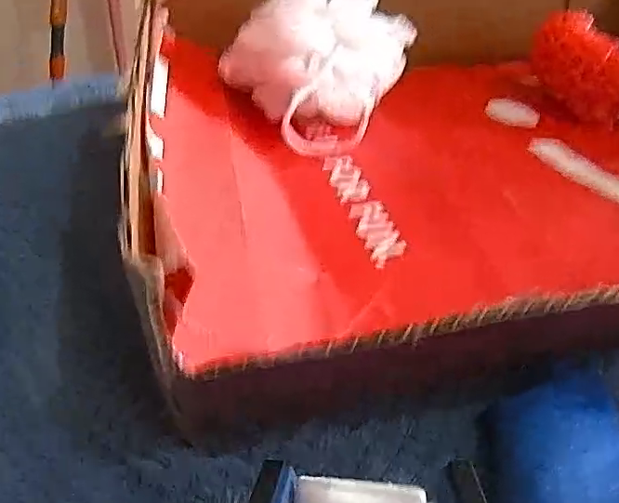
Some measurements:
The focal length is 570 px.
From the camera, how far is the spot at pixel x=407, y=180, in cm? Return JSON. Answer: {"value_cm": 25.2}
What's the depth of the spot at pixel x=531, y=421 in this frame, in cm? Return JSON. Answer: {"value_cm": 14.2}
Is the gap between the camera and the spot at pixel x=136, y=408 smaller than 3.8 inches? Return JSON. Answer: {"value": false}
